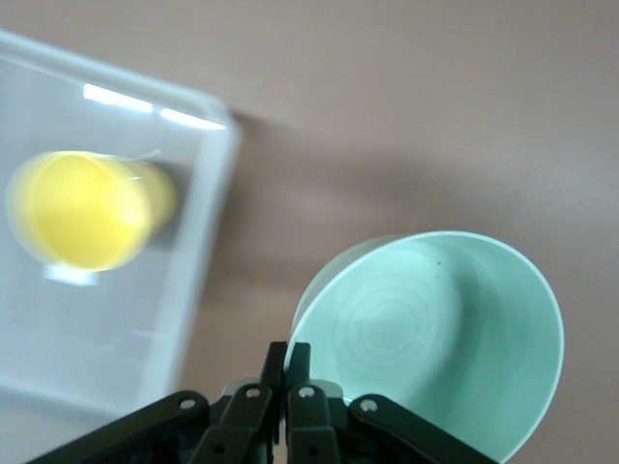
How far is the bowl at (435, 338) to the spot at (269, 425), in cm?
11.2 cm

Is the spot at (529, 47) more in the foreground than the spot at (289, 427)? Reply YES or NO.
NO

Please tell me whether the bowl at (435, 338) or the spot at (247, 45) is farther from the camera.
the spot at (247, 45)

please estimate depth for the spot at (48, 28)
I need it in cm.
28.3 cm

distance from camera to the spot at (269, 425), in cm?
11.5 cm

